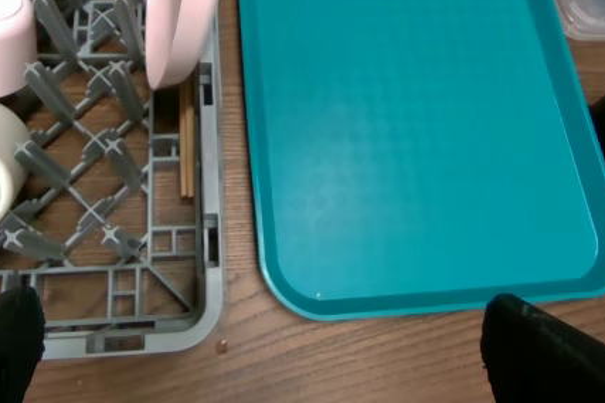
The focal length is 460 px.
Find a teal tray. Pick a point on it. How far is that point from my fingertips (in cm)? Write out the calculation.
Where the fingertips would meet: at (260, 311), depth ~ 9.5 cm
Teal tray: at (435, 202), depth ~ 37.8 cm
Forward = object depth - fingertip depth = 37.8 - 9.5 = 28.3 cm
Right of the fingertips ~ 14.2 cm
Down from the fingertips ~ 1.0 cm
Distance = sqrt(forward**2 + right**2 + down**2) = sqrt(28.3**2 + 14.2**2 + 1.0**2) = 31.7 cm
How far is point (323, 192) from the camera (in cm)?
37.1
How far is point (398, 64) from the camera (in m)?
0.42
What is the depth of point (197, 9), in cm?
24.5
